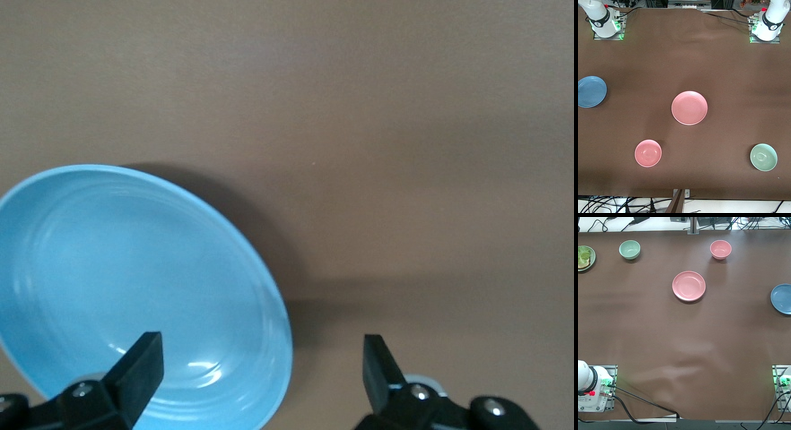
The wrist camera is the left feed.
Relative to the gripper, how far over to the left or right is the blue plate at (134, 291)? 9 cm left.
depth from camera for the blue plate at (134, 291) 22 cm.
